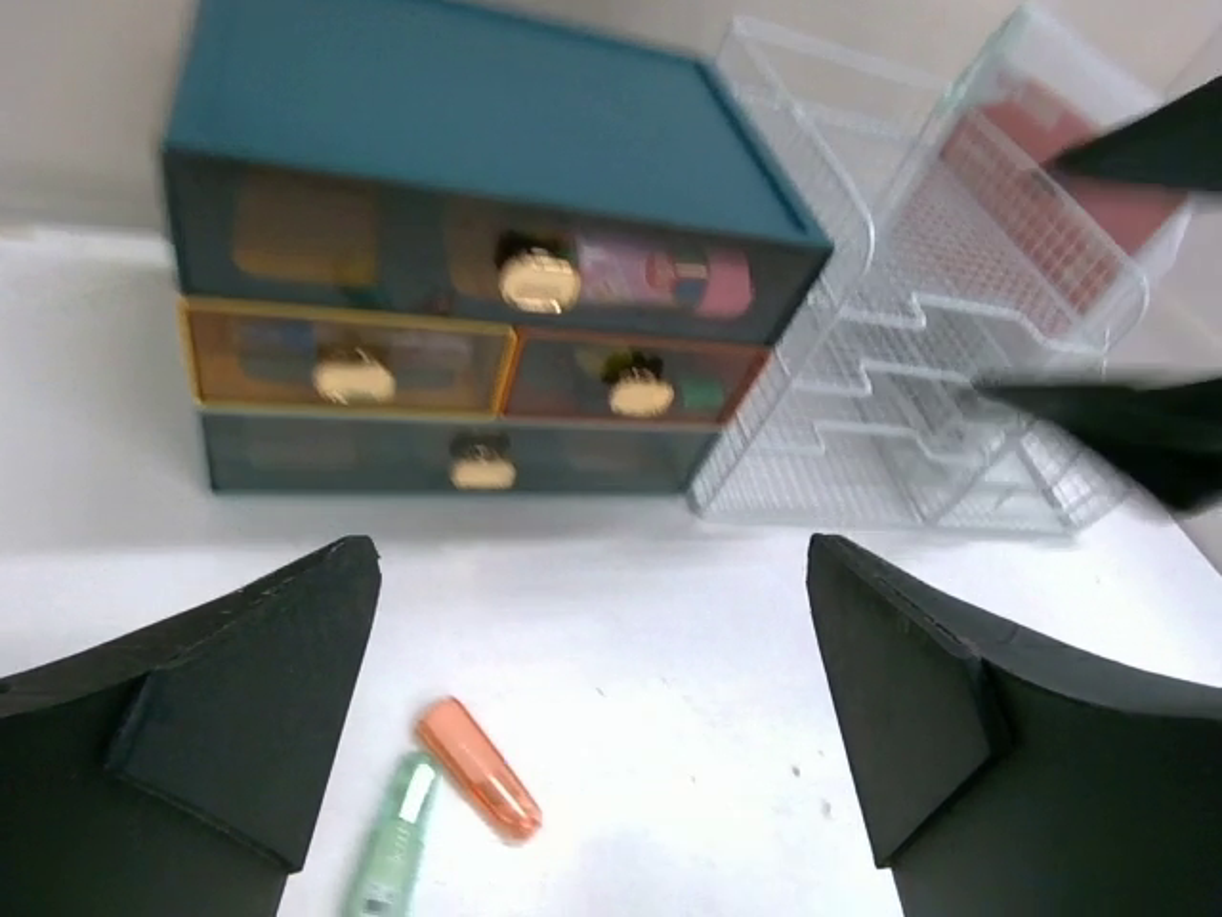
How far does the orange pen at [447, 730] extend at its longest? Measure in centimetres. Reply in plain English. Along its longest axis, the orange pen at [447, 730] measures 8.5 centimetres.
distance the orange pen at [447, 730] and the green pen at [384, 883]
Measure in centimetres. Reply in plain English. The actual distance between the orange pen at [447, 730] and the green pen at [384, 883] is close to 7.7 centimetres.
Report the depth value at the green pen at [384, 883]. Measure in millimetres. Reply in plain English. Relative to the camera, the green pen at [384, 883] sits at a depth of 343 millimetres.
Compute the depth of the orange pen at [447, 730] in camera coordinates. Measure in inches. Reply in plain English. The camera is separated from the orange pen at [447, 730] by 15.6 inches.
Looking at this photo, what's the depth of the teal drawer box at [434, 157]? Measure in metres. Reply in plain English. Looking through the camera, the teal drawer box at [434, 157] is about 0.346 metres away.
